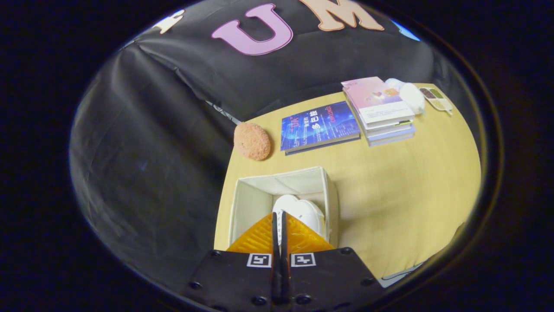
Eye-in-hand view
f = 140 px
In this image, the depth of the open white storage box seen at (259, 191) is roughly 35.5 cm.
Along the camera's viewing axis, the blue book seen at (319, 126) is 44.1 cm out.
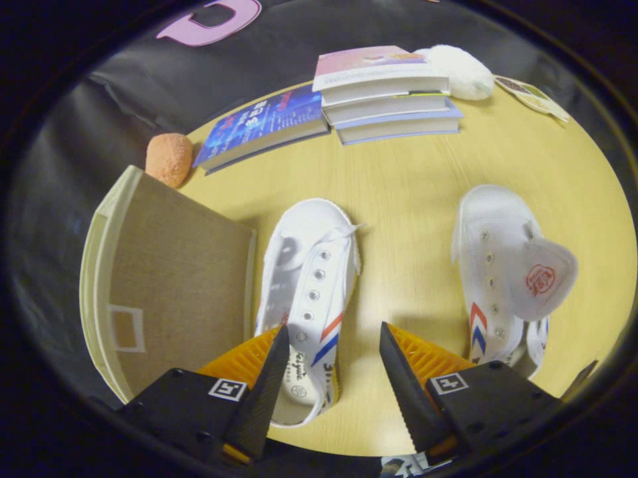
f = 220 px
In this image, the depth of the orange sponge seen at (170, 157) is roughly 35.5 cm.
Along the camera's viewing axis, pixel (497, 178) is 17.5 cm out.
